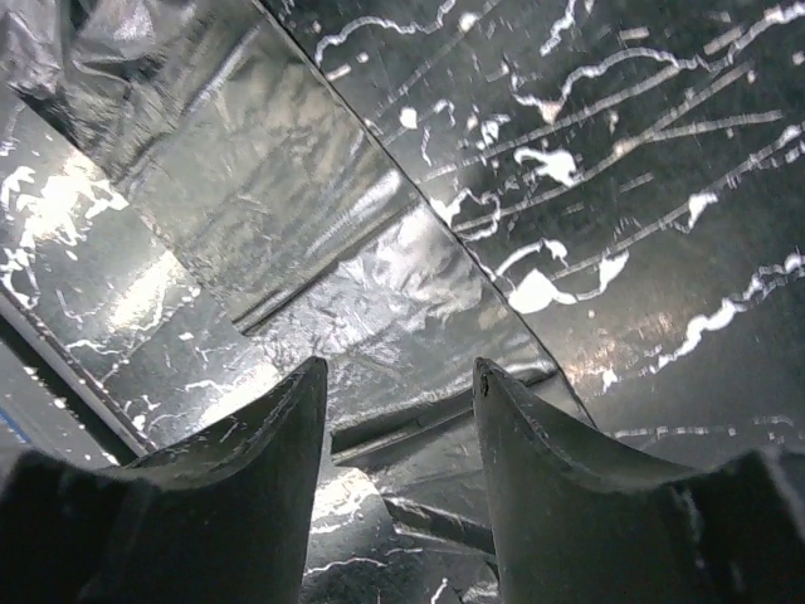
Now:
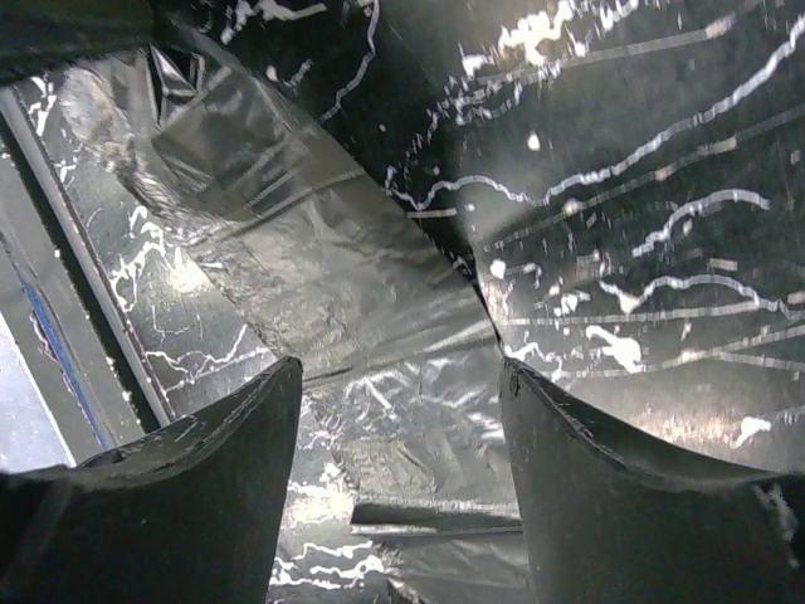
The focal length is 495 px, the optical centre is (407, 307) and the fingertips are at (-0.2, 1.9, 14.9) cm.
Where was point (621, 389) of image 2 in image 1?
[564, 208]
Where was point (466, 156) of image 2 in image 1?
[343, 2]
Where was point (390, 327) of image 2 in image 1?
[318, 226]
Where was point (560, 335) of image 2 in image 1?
[489, 170]
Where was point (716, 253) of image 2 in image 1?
[624, 24]
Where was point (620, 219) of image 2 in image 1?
[520, 18]
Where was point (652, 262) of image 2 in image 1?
[562, 56]
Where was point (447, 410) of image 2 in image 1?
[394, 299]
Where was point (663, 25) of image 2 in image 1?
out of view
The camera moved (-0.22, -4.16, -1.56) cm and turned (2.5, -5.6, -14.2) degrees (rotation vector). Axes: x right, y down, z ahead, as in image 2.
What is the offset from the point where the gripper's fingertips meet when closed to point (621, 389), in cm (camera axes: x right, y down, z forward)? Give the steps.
Same point in image 1: (564, 208)
Lens distortion: small
Corrected for the turn = (564, 208) rotated by (-2.5, 5.6, 14.2) degrees = (635, 276)
Shift in y = 276 - 389 = -113 px
Pixels from centre = 276 - 307 = -31 px
Depth = (focal length * move down - pixels from centre * move ahead) / shift = (495 * (-4.16) - (-31) * (-1.56)) / (-113) = (-2059.2 - 48.36) / (-113) = -2107.56 / (-113) = 18.7 cm
Right of the camera = (x - centre x) * depth / focal length = (621 - 407) * 18.7 / 495 = 8.1 cm
Down from the camera = (y - centre y) * depth / focal length = (389 - 307) * 18.7 / 495 = 3.1 cm
From the fingertips = (right, down, depth) - fingertips = (8.1, 3.1, 18.7) - (-0.2, 1.9, 14.9) = (8.3, 1.2, 3.8) cm
Is that point where the fingertips would close? no
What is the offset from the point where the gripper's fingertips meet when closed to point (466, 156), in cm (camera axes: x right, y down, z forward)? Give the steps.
Same point in image 1: (343, 2)
Lens distortion: small
Corrected for the turn = (343, 2) rotated by (-2.5, 5.6, 14.2) degrees = (464, 31)
Shift in y = 31 - 156 = -125 px
Pixels from centre = 31 - 307 = -276 px
Depth = (focal length * move down - pixels from centre * move ahead) / shift = (495 * (-4.16) - (-276) * (-1.56)) / (-125) = (-2059.2 - 430.56) / (-125) = -2489.76 / (-125) = 19.9 cm
Right of the camera = (x - centre x) * depth / focal length = (466 - 407) * 19.9 / 495 = 2.4 cm
Down from the camera = (y - centre y) * depth / focal length = (156 - 307) * 19.9 / 495 = -6.1 cm
From the fingertips = (right, down, depth) - fingertips = (2.4, -6.1, 19.9) - (-0.2, 1.9, 14.9) = (2.6, -8.0, 5.0) cm
Is that point where the fingertips would close? no
